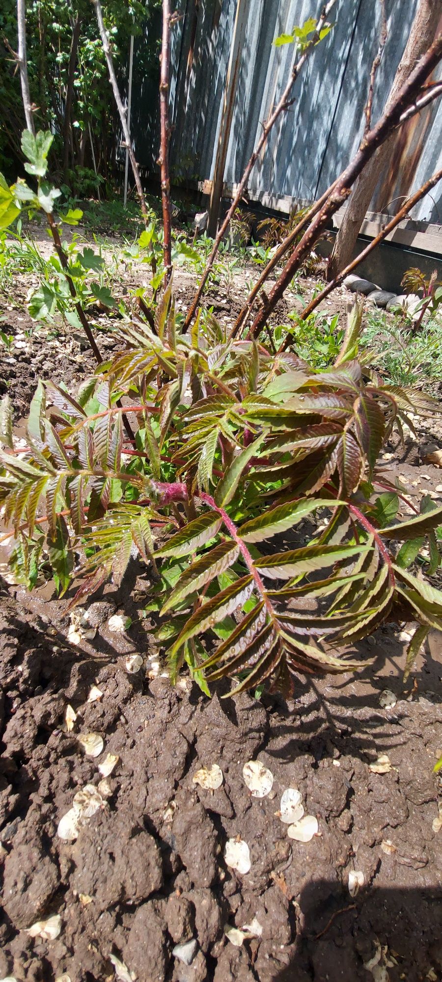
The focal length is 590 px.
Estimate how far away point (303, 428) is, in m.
0.323
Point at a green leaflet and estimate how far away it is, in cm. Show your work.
Position in the image: (304, 559)
Opposite edges: (256, 568), (367, 547)
Size in pixels = sqrt((367 - 256)**2 + (568 - 547)**2) = 113 px
Real size ~ 6.0 cm
Depth = focal length * real size / size in pixels = 590 * 6.0 / 113 = 31.3 cm
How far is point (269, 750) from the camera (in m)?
0.429
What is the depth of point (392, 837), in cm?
39.1
